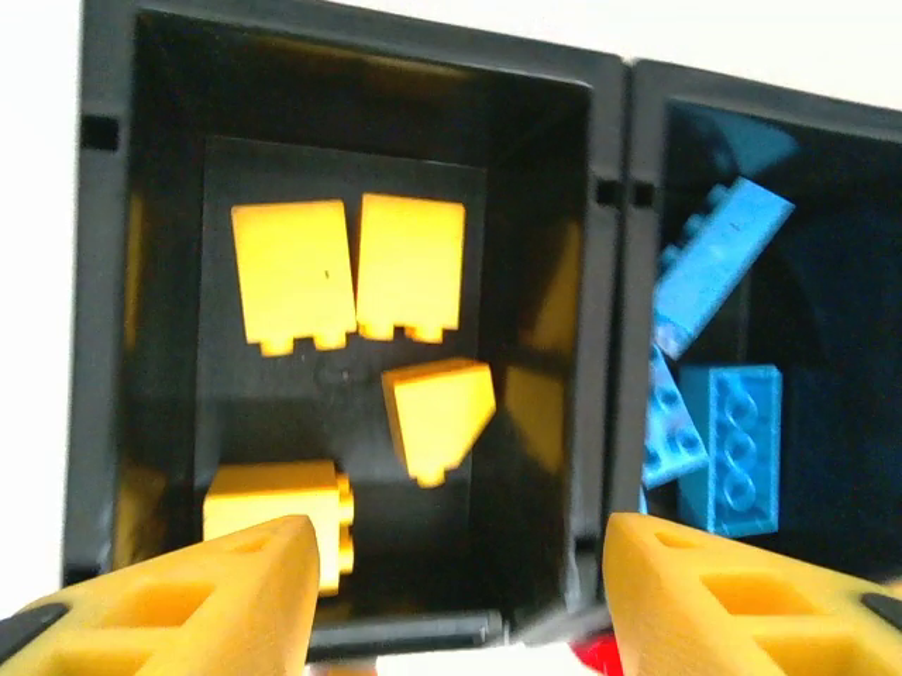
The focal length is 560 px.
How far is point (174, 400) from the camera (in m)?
0.157
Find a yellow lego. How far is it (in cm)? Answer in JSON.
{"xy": [248, 493], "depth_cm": 16.3}
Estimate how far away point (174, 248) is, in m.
0.149
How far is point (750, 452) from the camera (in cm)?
21.7
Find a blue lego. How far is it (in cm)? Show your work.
Location: (706, 271)
Endpoints: (687, 247), (736, 284)
Size in the image = sqrt((736 - 687)**2 + (284 - 247)**2) = 61 px
Real size ~ 2.2 cm
Distance from the camera = focal length * real size / size in the image = 560 * 2.2 / 61 = 20.2 cm
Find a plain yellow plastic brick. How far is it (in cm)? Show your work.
Location: (289, 245)
Endpoints: (286, 203), (301, 336)
Size in the image = sqrt((301 - 286)**2 + (336 - 203)**2) = 134 px
Real size ~ 3.9 cm
Distance from the camera = focal length * real size / size in the image = 560 * 3.9 / 134 = 16.3 cm
